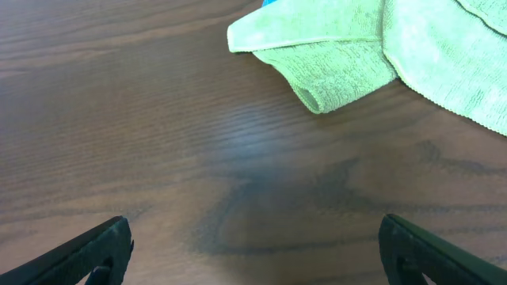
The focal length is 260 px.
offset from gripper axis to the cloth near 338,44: right 7.7 cm / up 5.5 cm
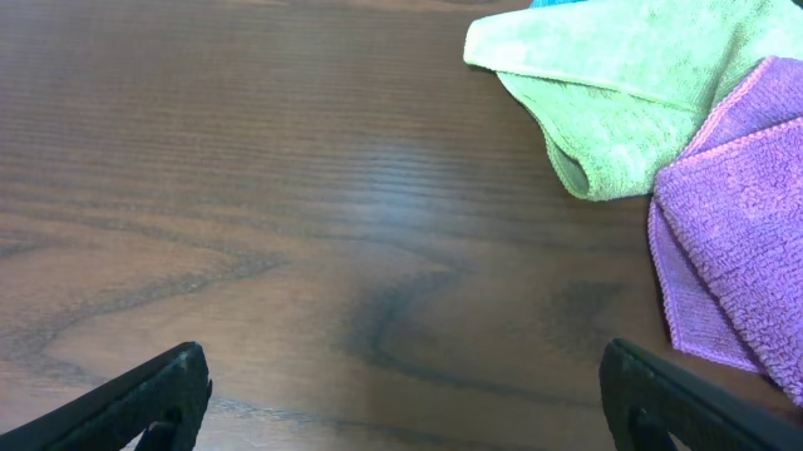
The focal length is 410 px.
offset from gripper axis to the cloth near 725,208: right 14.8 cm / up 0.2 cm
